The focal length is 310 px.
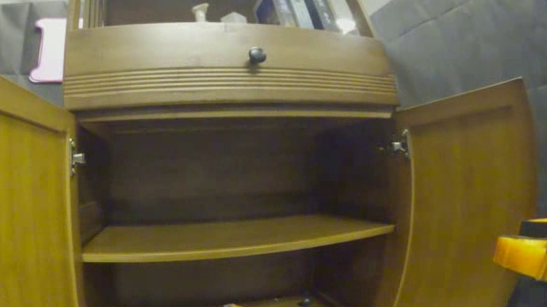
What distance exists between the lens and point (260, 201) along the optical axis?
2.657 feet

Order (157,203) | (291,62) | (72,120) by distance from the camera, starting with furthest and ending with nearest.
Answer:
(157,203)
(291,62)
(72,120)

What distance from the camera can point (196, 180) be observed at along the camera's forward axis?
29.00 inches

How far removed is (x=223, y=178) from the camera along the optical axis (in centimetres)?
76.7

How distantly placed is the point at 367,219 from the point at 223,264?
40.8 cm

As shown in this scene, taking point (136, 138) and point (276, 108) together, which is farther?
point (136, 138)

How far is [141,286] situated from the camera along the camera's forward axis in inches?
27.41

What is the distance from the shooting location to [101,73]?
38.1 cm

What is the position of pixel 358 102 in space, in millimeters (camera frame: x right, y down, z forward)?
(160, -99, 535)

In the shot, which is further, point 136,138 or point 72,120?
point 136,138

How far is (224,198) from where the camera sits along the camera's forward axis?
76.8 centimetres

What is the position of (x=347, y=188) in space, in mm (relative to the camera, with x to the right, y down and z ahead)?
(186, 90, 728)

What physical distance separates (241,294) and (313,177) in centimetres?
42.3

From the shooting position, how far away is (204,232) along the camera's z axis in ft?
1.873

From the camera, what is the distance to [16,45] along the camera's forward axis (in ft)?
2.707

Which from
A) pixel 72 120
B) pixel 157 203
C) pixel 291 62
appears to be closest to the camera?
pixel 72 120

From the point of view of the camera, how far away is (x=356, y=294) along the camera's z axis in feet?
2.128

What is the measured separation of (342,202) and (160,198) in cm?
45.3

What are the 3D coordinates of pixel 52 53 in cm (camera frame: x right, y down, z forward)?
(-81.4, -47.1, 89.8)

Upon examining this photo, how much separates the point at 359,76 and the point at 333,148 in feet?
0.926

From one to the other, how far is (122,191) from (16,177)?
18.76 inches

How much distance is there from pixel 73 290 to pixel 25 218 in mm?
196

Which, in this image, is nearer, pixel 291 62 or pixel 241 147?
pixel 291 62
